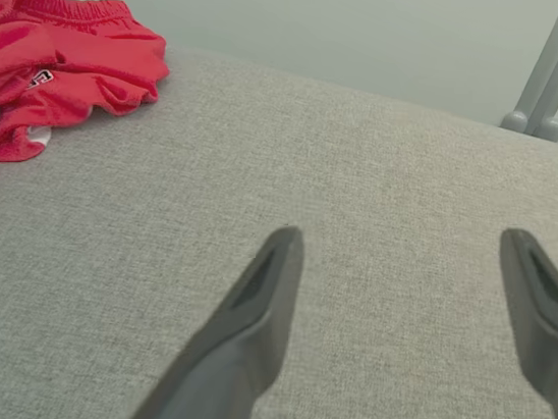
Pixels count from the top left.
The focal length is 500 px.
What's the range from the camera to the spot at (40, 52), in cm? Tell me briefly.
30.8 centimetres, roughly.
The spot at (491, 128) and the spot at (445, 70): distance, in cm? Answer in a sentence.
The distance is about 32.5 centimetres.
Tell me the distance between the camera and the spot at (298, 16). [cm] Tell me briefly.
Roughly 66.9 centimetres.
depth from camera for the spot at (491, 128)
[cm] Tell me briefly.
Looks like 39.4 centimetres.
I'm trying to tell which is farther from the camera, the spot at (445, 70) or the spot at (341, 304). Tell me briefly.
Farther: the spot at (445, 70)
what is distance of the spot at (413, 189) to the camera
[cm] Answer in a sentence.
The camera is 30.4 centimetres from the spot at (413, 189).
